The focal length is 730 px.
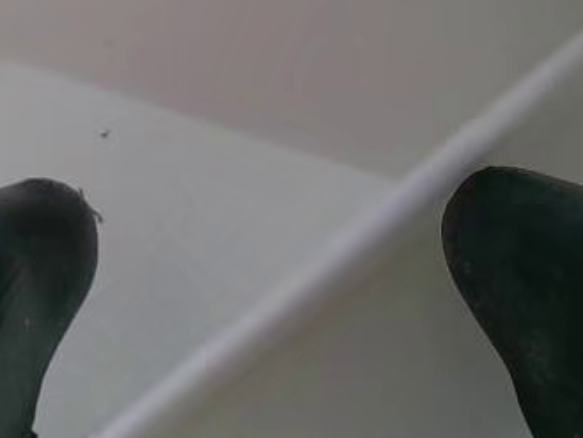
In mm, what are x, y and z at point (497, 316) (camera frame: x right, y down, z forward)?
(25, 12, 92)

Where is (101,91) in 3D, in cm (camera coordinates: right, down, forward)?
(-4.5, -3.1, 16.6)

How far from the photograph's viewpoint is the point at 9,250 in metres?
0.074

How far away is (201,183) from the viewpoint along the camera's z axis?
14.6 centimetres

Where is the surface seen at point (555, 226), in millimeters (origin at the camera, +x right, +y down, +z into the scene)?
(28, 1, 80)

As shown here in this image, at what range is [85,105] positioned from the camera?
166 mm

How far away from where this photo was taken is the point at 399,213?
3.65 inches

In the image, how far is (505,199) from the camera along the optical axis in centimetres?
9.0

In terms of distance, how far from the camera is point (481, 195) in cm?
9.4

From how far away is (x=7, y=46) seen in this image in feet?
0.608

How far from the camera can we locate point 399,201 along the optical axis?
93 millimetres

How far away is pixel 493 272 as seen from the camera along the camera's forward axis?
3.60 inches
